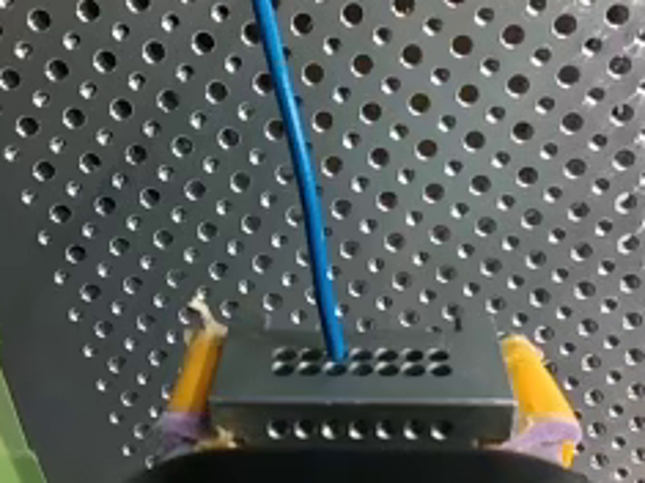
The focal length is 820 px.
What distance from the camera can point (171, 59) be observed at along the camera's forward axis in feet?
1.086

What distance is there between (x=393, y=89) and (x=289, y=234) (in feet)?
0.257

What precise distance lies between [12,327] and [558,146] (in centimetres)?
26.0

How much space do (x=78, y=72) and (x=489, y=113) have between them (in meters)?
0.168

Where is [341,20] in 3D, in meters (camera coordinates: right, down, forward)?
(0.008, -0.086, 0.322)

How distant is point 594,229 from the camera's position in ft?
1.172

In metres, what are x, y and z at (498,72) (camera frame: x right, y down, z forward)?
(0.070, -0.068, 0.328)

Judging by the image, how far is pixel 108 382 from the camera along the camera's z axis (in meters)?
0.406

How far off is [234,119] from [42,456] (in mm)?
208

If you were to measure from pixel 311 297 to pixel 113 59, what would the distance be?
135 mm

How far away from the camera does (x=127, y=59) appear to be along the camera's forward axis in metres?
0.332

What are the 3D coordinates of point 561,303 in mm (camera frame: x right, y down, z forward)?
(109, 28, 374)

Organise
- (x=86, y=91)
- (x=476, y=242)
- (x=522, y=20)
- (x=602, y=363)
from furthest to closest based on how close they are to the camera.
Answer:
1. (x=602, y=363)
2. (x=476, y=242)
3. (x=86, y=91)
4. (x=522, y=20)

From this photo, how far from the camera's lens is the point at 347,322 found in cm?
38.2

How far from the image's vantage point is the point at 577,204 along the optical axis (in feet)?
1.170

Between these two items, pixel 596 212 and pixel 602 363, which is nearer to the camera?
pixel 596 212

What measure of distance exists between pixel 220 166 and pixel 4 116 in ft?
0.295

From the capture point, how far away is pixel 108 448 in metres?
0.420

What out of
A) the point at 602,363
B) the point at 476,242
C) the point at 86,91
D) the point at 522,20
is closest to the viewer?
the point at 522,20

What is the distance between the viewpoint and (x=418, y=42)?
0.325 meters

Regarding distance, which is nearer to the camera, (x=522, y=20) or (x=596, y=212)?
(x=522, y=20)

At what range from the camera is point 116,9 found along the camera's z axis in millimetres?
323
